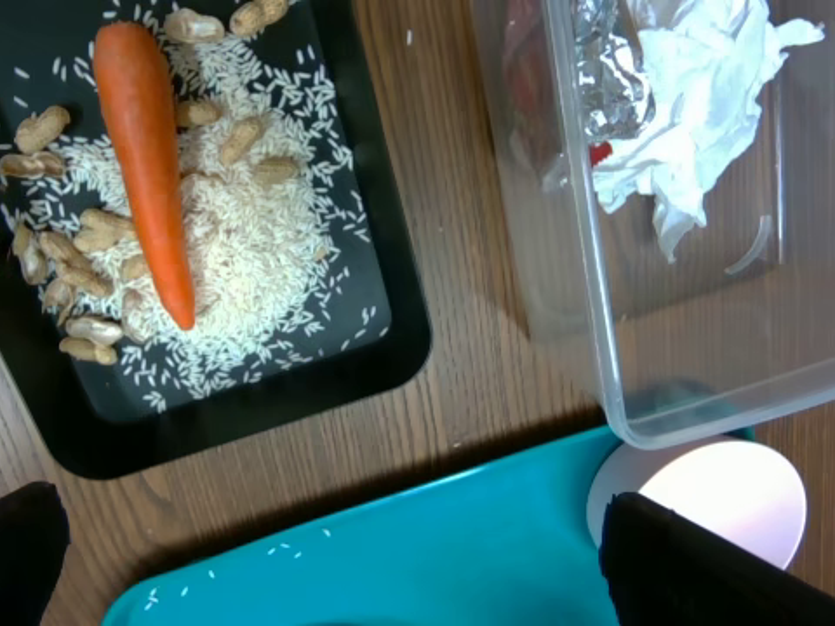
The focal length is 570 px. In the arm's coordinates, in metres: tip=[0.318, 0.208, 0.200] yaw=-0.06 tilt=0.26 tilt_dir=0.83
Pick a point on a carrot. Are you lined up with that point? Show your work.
Carrot: at (131, 66)
Going straight down, the gripper lands at: (269, 282)
Offset right in the image ≈ -0.056 m
Offset up in the image ≈ 0.096 m
Image right, in the arm's axes = (cos(yaw), sin(yaw)) = (cos(-0.06), sin(-0.06)) = (0.998, -0.060)
Image up, in the arm's axes = (-sin(yaw), cos(yaw)) = (0.060, 0.998)
Move = offset right * image right + offset up * image up = -0.056 * (0.998, -0.060) + 0.096 * (0.060, 0.998) = (-0.050, 0.099) m
New position = tip + move = (0.318, 0.208) + (-0.050, 0.099) = (0.268, 0.307) m
Length of the move = sqrt((-0.050)^2 + 0.099^2) = 0.111 m
Lined up (within 0.02 m)? 0.111 >= 0.02, so no
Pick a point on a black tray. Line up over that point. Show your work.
Black tray: at (108, 437)
Going straight down, the gripper lands at: (269, 282)
Offset right in the image ≈ -0.084 m
Offset up in the image ≈ -0.080 m
Image right, in the arm's axes = (cos(yaw), sin(yaw)) = (cos(-0.06), sin(-0.06)) = (0.998, -0.060)
Image up, in the arm's axes = (-sin(yaw), cos(yaw)) = (0.060, 0.998)
Move = offset right * image right + offset up * image up = -0.084 * (0.998, -0.060) + (-0.080) * (0.060, 0.998) = (-0.089, -0.075) m
New position = tip + move = (0.318, 0.208) + (-0.089, -0.075) = (0.229, 0.133) m
Length of the move = sqrt((-0.089)^2 + (-0.075)^2) = 0.116 m
Lined up before moving (within 0.02 m)? 0.116 >= 0.02, so no
